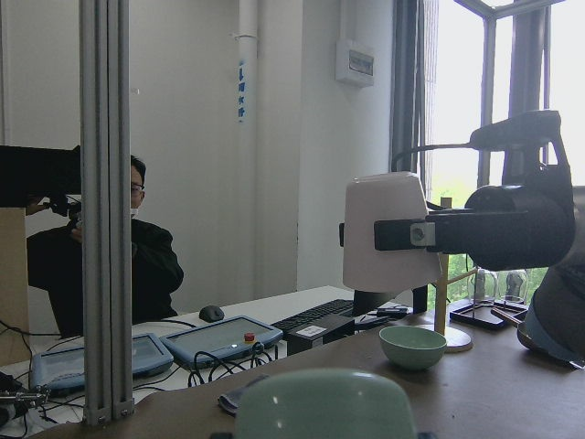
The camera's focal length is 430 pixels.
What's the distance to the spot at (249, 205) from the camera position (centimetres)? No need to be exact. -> approx. 283cm
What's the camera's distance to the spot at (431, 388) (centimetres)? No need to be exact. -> approx. 77cm
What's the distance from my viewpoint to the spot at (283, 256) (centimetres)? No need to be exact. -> approx. 270cm
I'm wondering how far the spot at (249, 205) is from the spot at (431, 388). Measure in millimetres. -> approx. 2169mm
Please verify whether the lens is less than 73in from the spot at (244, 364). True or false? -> true
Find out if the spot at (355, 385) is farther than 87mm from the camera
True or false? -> true
